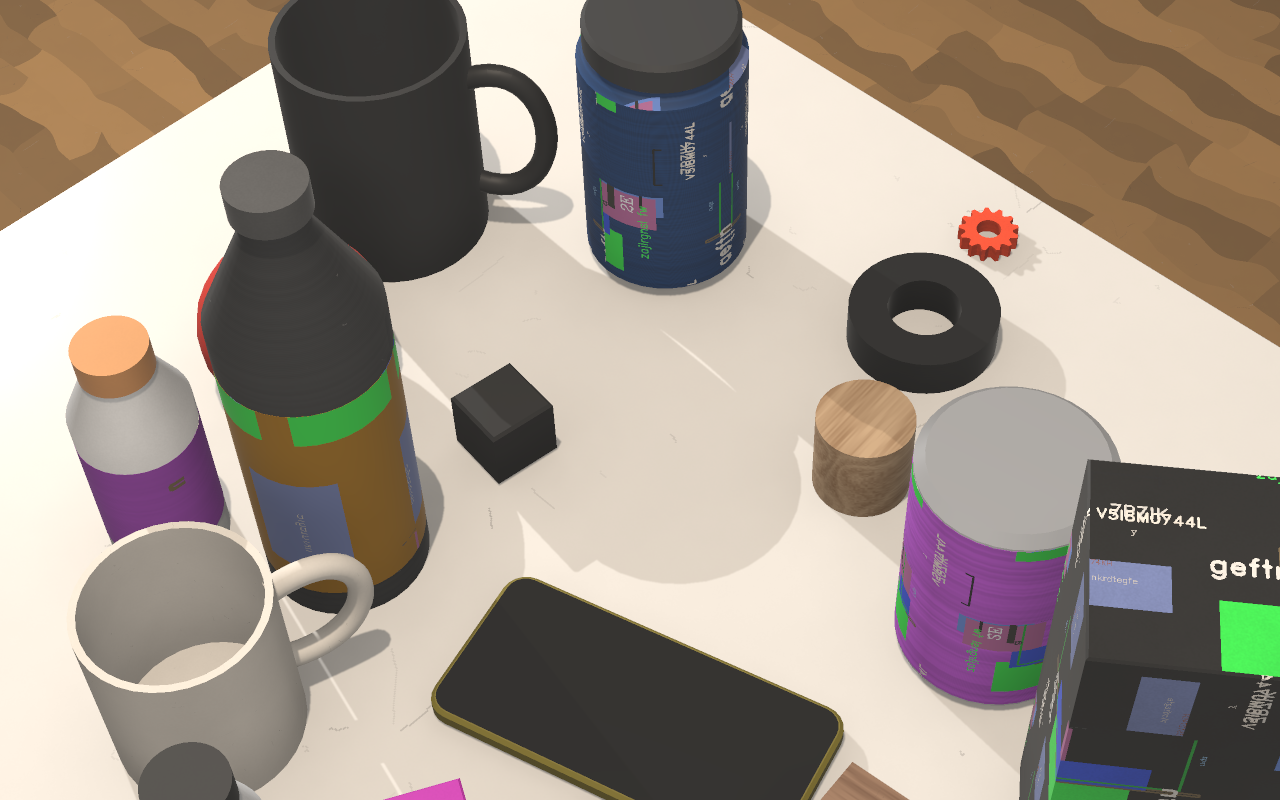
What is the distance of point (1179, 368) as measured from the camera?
0.914m

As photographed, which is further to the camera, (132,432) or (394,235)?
(394,235)

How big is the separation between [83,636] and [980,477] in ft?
1.073

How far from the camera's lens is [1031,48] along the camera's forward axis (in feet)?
7.040

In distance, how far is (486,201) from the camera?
0.978 metres

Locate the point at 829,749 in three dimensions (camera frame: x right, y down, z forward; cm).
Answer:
(7.1, 13.1, 79.0)

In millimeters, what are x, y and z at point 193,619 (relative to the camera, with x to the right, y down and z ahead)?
(-174, 85, 819)

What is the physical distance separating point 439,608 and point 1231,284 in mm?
1267

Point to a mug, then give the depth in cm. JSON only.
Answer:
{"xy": [193, 626], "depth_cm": 82.3}

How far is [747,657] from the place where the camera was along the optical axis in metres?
0.826

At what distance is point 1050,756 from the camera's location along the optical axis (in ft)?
2.225

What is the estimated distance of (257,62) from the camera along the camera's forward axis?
7.106 ft

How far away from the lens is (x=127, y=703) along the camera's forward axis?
2.423 ft

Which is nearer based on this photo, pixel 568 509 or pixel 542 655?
pixel 542 655

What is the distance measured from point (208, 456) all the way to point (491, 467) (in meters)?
0.118

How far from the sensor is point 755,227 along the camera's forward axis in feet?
3.201

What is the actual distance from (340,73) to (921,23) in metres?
1.307

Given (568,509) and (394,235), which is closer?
(568,509)
